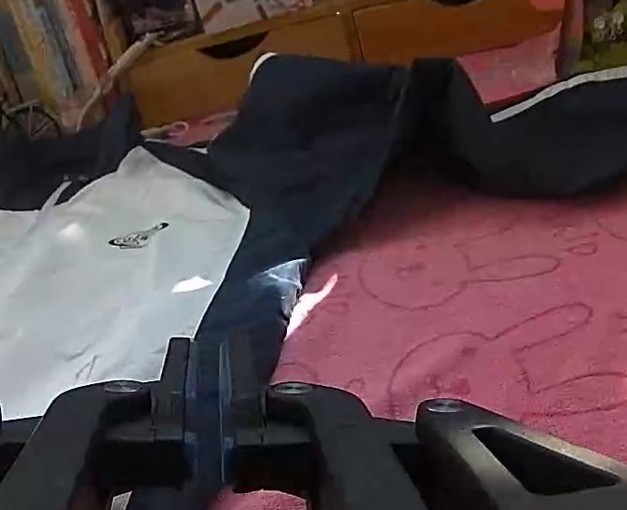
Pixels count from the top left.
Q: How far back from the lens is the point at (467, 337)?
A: ~23.2 centimetres
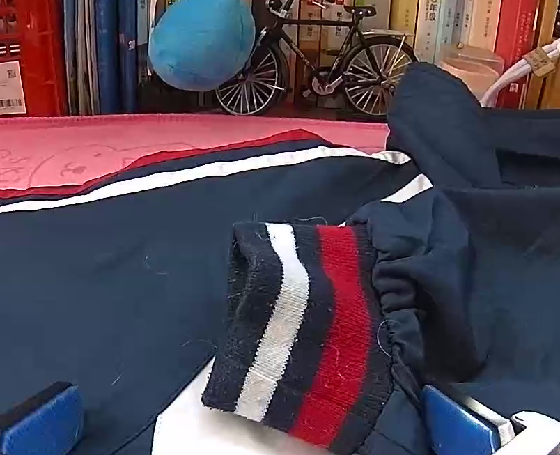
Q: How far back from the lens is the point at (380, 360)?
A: ~14.4 centimetres
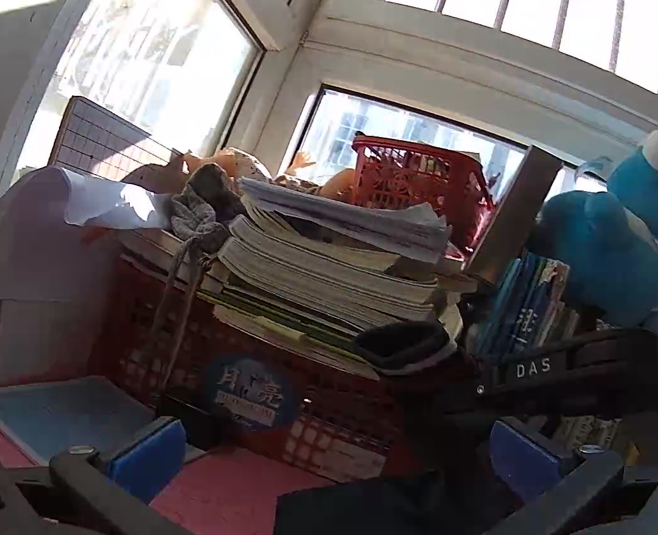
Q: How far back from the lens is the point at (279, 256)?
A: ~44.4 centimetres
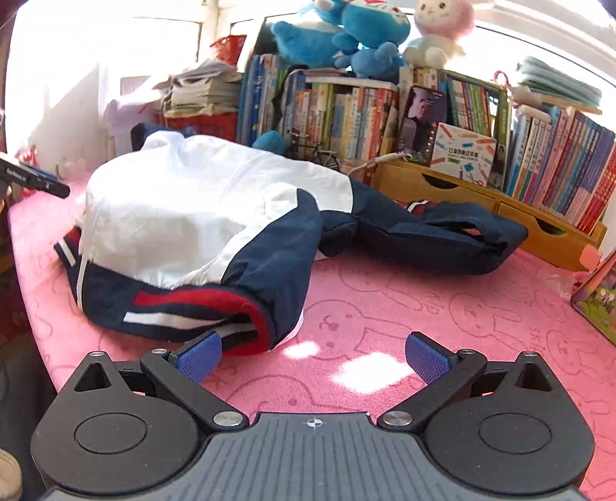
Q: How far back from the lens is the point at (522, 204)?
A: ~43.3 centimetres
